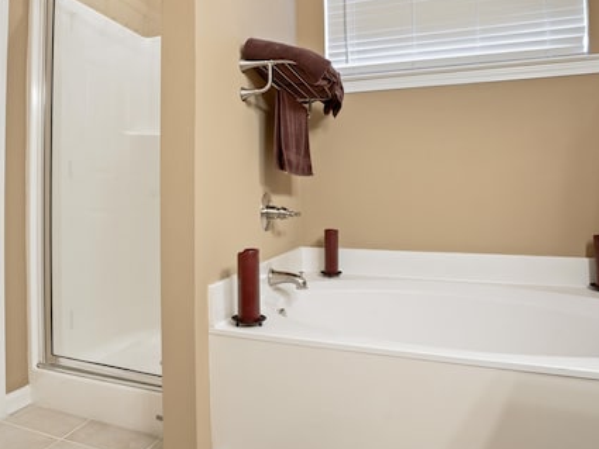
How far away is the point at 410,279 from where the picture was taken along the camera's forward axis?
2.22 meters

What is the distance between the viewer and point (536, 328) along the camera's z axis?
186 cm

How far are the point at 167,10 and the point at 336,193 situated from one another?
1.40m

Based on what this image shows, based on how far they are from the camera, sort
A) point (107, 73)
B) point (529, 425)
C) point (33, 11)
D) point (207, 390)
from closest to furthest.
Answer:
1. point (529, 425)
2. point (207, 390)
3. point (33, 11)
4. point (107, 73)

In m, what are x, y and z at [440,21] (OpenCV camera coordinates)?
(0.74, -1.10, 2.18)

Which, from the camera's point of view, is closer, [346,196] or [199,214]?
[199,214]

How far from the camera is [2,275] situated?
5.28ft

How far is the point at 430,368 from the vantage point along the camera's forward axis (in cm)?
115

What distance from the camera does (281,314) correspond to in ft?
5.48

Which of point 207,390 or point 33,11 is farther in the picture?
point 33,11

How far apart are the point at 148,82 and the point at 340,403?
71.2 inches

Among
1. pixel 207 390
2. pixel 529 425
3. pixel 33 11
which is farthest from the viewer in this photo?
pixel 33 11

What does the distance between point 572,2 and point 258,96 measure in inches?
64.1

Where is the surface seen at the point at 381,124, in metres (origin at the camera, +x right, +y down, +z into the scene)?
(0.44, -0.57, 2.27)

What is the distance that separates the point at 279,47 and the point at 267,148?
0.48 m

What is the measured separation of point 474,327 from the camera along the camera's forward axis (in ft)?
6.27

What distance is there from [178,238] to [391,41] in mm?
1729

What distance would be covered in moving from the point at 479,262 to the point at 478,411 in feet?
3.94

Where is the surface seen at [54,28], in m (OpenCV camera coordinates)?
(-1.18, -0.94, 1.73)

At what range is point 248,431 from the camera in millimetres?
1292

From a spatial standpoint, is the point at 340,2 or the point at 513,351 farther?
the point at 340,2

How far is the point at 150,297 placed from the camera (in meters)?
2.12

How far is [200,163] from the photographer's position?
1.25 metres
